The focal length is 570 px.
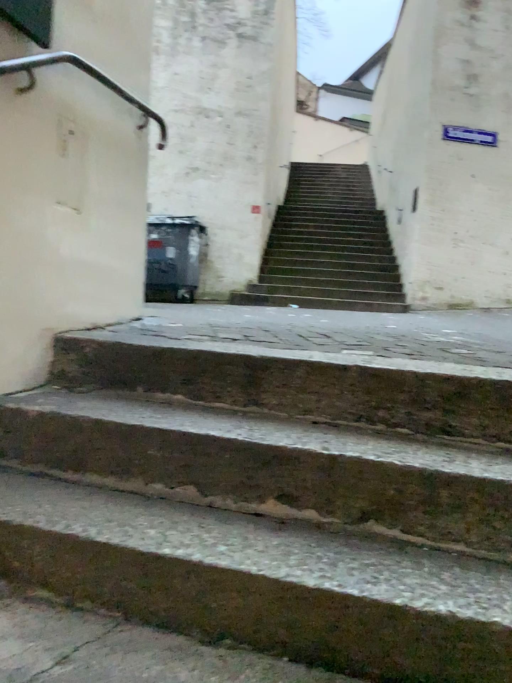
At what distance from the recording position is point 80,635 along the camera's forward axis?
3.48ft

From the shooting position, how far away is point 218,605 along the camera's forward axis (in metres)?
1.08

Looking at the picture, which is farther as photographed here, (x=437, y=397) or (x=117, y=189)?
(x=117, y=189)

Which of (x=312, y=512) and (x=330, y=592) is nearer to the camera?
(x=330, y=592)

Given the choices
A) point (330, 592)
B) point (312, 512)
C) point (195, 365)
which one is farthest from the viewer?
point (195, 365)

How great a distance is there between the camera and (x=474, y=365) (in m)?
1.70

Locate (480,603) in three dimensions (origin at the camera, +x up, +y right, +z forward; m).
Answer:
(-0.48, 0.40, 1.00)

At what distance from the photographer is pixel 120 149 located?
7.78 ft

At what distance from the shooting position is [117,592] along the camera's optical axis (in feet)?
3.65

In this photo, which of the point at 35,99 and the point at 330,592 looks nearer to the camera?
the point at 330,592

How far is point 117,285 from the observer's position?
2.38 m

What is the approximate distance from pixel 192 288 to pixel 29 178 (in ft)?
3.70

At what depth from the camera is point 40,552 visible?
45.7 inches

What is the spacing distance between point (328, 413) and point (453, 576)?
556mm

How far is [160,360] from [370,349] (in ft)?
2.25

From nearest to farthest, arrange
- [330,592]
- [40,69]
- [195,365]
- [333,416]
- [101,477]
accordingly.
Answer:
[330,592] < [101,477] < [333,416] < [195,365] < [40,69]

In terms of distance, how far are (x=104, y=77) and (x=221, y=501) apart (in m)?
1.64

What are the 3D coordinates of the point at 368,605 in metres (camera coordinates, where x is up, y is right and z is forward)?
(-0.48, 0.20, 1.01)

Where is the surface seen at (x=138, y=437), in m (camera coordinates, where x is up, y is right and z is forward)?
(-0.26, -0.29, 1.41)

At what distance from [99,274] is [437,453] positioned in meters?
1.46

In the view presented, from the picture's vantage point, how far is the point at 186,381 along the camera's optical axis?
5.51 ft

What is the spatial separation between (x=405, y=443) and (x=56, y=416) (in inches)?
35.1

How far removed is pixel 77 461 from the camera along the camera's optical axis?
1.45 metres
